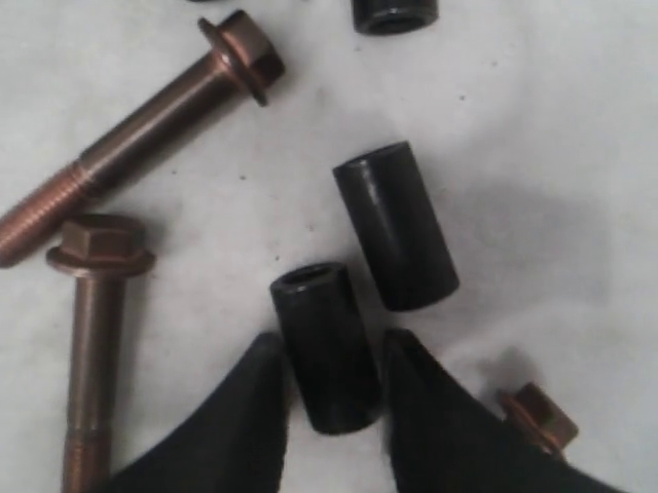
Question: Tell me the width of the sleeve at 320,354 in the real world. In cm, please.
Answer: 1.8 cm

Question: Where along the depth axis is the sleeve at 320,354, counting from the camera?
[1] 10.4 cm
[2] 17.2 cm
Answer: [1] 10.4 cm

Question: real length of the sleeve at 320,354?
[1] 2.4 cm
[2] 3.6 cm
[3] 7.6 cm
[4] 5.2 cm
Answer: [2] 3.6 cm

